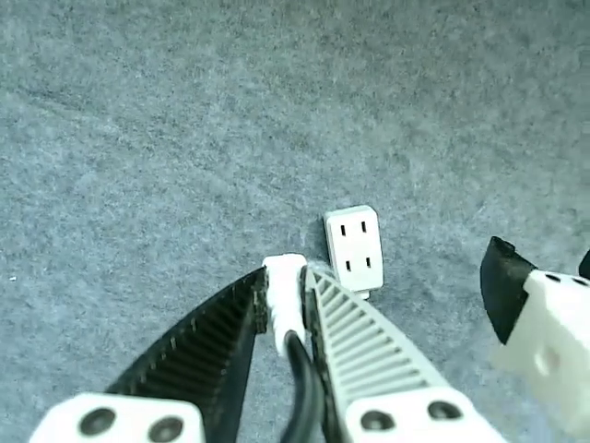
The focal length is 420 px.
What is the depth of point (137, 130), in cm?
23.8
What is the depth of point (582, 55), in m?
0.252
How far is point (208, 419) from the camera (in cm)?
7.7
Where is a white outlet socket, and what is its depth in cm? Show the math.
Position in the image: (354, 246)
Edge pixels: (329, 257), (381, 249)
Apparent size = √((381 − 329)² + (257 − 249)²) = 53 px
Physical size ≈ 3.1 cm
Depth = focal length × physical size / apparent size = 420 × 3.1 / 53 = 24.6 cm
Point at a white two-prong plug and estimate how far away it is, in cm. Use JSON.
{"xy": [284, 309], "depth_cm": 12.4}
